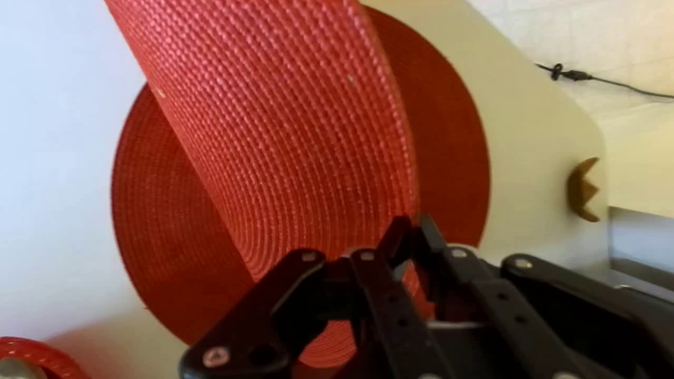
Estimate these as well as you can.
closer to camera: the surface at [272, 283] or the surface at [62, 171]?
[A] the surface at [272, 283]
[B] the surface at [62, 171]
A

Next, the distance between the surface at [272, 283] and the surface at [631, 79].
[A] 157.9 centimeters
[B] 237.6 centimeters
A

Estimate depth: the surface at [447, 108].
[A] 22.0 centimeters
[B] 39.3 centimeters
B

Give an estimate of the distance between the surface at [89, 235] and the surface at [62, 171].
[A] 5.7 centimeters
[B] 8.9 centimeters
A

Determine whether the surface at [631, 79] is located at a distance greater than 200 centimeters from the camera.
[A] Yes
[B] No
B

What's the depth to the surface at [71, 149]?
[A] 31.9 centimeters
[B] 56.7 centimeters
A

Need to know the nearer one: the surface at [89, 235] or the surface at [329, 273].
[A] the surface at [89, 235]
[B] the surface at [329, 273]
B

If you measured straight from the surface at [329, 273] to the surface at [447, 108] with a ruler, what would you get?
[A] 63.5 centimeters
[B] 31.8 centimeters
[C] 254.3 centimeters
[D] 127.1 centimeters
B

